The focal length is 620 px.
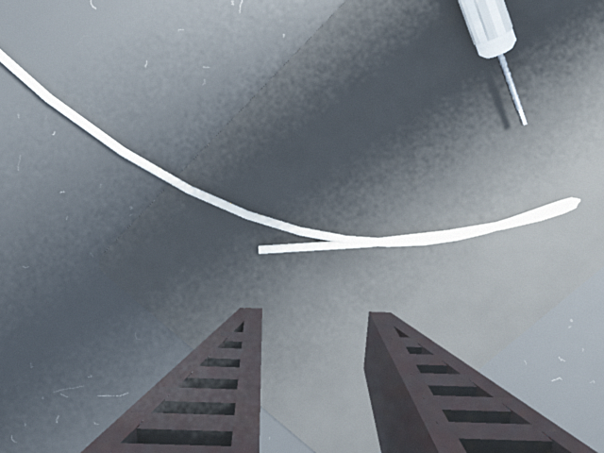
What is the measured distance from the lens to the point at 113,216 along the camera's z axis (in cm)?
38.6

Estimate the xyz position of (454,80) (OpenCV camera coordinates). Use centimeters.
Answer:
(9.0, -8.7, 37.5)

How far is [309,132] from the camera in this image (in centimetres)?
37.7

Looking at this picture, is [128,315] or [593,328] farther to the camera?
[593,328]

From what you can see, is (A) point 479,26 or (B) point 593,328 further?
(B) point 593,328

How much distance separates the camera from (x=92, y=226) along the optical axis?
0.387m

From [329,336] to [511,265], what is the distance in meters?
0.128

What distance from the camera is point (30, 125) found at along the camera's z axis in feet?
1.198

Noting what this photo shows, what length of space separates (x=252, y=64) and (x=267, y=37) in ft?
0.059

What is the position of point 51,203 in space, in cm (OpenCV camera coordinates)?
(-15.7, -1.5, 38.0)

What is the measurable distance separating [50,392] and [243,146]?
0.219 meters

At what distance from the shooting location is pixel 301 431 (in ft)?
1.446

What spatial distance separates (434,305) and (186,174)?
0.606ft

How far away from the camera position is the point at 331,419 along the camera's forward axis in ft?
1.442

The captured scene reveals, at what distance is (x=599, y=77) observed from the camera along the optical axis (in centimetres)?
38.1

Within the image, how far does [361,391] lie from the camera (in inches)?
17.09

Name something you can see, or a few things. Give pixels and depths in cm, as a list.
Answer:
- screwdriver (493,38): 34.7 cm

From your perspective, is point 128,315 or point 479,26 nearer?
point 479,26
